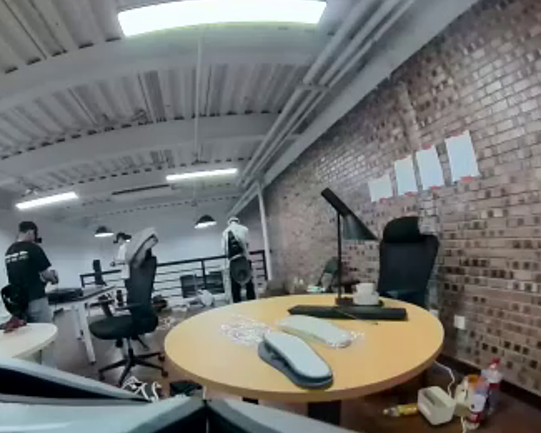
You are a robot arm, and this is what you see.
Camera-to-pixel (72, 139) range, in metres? 3.04
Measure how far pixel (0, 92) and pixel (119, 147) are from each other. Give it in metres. 1.82
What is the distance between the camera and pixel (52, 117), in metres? 2.43
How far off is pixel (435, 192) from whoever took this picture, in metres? 1.94
